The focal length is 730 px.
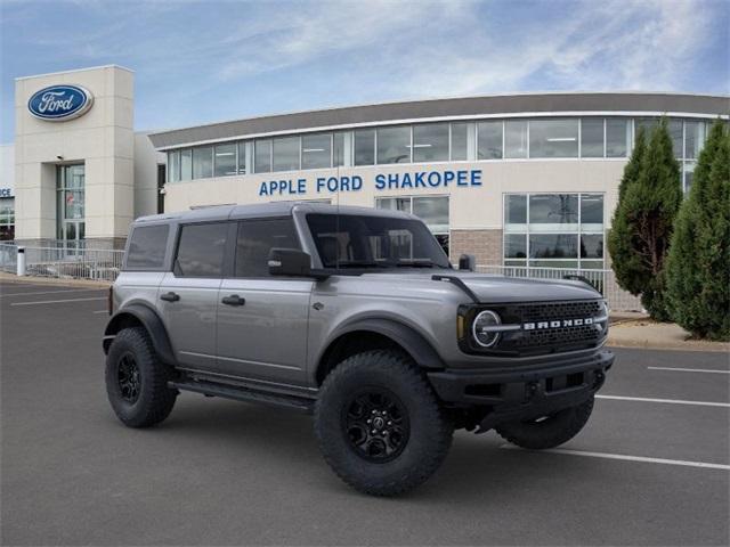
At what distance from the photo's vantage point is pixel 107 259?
33750 mm

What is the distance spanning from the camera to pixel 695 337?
13586mm

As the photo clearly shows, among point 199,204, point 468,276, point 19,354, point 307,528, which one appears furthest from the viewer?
point 199,204

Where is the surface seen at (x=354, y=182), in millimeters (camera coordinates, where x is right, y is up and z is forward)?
(-420, 3511, 28375)

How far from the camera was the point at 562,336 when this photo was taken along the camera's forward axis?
193 inches

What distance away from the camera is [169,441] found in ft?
19.8

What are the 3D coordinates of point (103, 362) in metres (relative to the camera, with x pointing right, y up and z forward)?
(-3.70, -1.27, 10.36)

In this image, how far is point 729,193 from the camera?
1292 centimetres

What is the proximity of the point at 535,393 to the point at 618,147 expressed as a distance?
2306cm

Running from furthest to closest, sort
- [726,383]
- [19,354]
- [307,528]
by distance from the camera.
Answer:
[19,354] > [726,383] > [307,528]

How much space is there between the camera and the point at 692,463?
18.0ft

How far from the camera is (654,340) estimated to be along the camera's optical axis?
13289 mm

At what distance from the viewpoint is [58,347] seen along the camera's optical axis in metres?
11.9

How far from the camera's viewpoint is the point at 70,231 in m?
39.4

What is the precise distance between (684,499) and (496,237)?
72.2 ft

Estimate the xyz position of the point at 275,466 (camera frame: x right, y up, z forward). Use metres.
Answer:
(-0.65, -1.41, 5.33)

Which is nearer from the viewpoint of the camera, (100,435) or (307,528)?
(307,528)

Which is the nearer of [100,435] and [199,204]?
[100,435]

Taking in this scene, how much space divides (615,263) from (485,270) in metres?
8.03

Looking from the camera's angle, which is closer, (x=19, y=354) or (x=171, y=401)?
(x=171, y=401)

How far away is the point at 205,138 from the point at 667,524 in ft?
101

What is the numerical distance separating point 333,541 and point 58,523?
1.59 metres

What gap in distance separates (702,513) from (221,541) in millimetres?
2822
